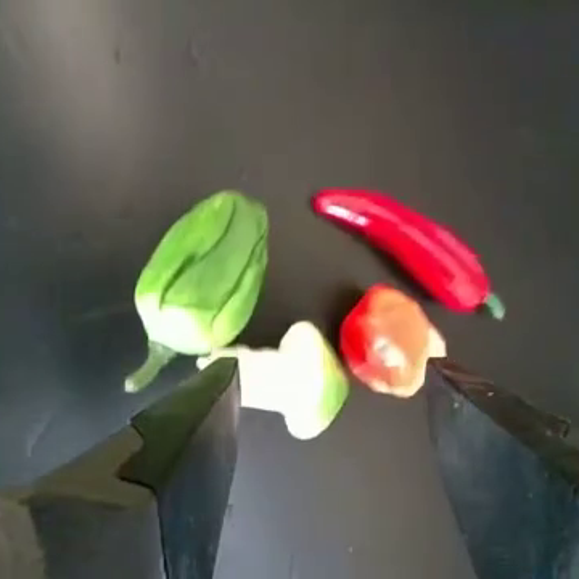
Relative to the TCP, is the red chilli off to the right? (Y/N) Y
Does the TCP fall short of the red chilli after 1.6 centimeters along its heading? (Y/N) Y
